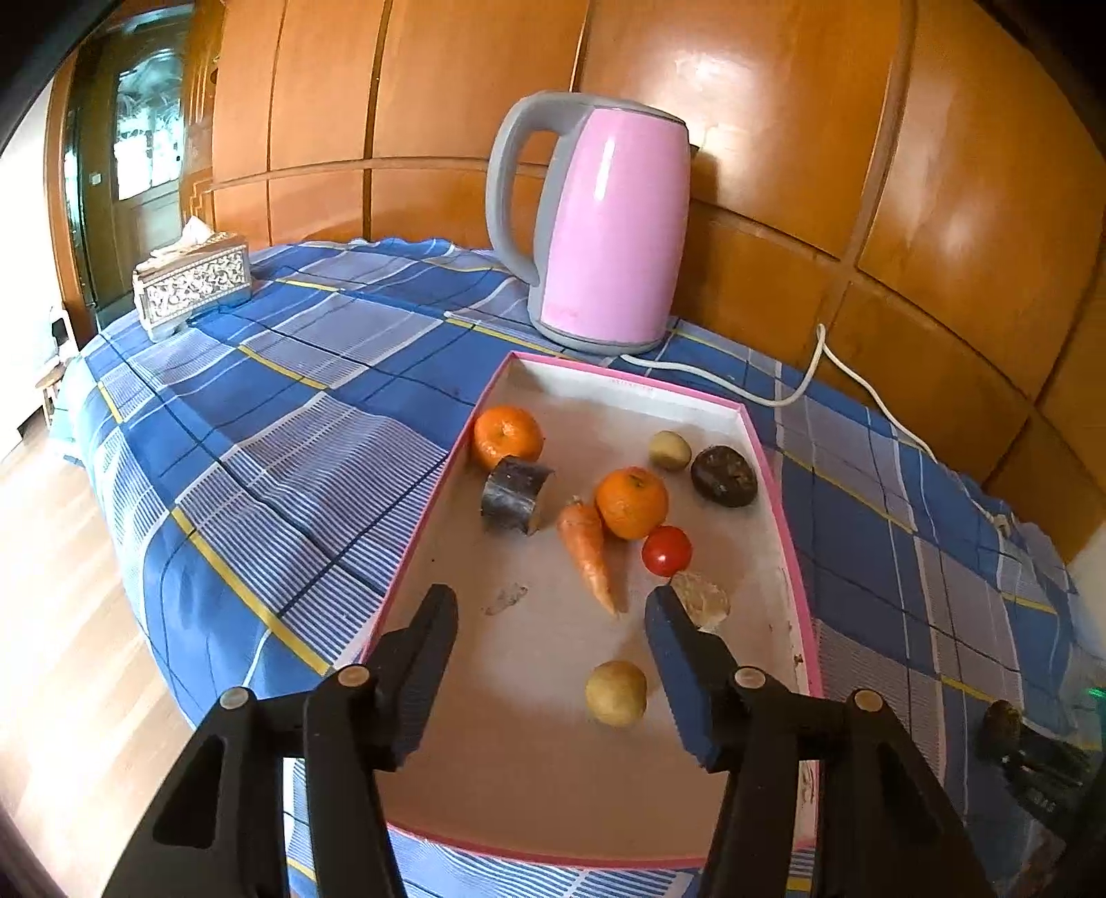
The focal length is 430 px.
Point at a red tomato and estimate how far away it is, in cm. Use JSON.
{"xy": [666, 550], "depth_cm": 20.3}
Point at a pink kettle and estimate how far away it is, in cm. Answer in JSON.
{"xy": [612, 210], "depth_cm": 30.3}
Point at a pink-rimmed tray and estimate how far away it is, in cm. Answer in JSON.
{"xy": [512, 771], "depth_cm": 13.8}
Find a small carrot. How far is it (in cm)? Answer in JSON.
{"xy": [578, 525], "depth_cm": 21.1}
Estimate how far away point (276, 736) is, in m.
0.059
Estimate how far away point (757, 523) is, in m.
0.244
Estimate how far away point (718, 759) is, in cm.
6.1
